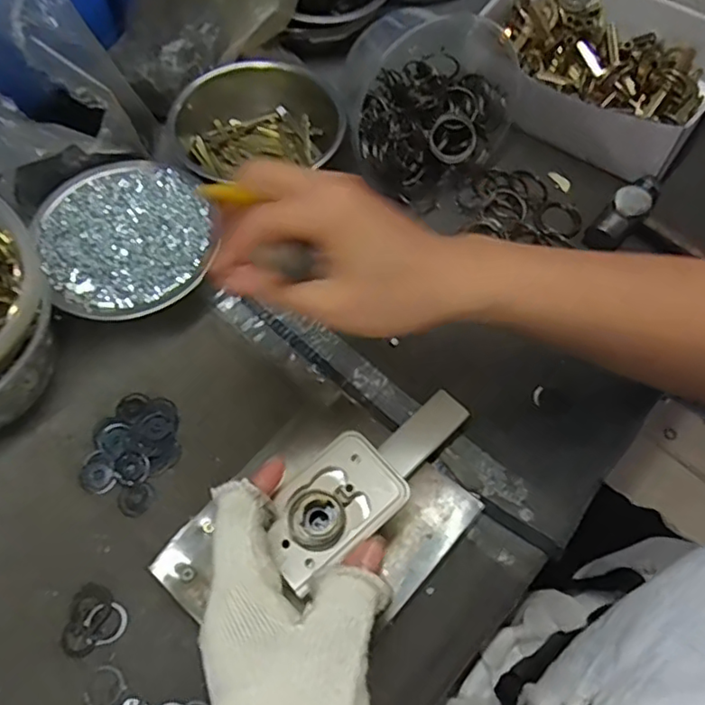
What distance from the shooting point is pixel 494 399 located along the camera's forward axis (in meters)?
0.41

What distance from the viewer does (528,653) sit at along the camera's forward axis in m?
0.38

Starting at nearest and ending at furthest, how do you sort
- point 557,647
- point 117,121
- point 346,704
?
point 346,704
point 557,647
point 117,121

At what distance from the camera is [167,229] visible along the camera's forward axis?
16.49 inches

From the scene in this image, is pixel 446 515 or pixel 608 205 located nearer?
pixel 446 515

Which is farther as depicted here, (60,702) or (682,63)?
(682,63)

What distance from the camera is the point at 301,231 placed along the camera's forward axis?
10.66 inches

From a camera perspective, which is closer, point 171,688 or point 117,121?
point 171,688

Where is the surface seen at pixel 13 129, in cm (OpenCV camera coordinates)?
(-22.0, -14.5, 39.2)

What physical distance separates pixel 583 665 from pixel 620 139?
1.236ft

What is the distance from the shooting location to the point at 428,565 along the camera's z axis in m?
0.35

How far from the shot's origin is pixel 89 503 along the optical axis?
0.38 m

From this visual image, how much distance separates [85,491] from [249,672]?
0.18m

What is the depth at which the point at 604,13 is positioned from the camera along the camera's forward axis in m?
0.54

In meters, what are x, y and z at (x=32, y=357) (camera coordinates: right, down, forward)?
(-0.197, 0.003, 0.372)

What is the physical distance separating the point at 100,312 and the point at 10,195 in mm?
160

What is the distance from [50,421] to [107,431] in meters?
0.04

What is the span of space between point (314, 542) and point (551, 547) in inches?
5.84

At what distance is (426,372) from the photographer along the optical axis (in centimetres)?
41.6

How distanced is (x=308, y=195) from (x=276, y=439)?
0.18 meters

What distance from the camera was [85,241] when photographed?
1.345 ft

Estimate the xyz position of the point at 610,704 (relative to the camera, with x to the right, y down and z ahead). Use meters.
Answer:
(0.101, 0.138, 0.239)

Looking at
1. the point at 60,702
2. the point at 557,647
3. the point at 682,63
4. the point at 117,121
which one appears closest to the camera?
the point at 60,702
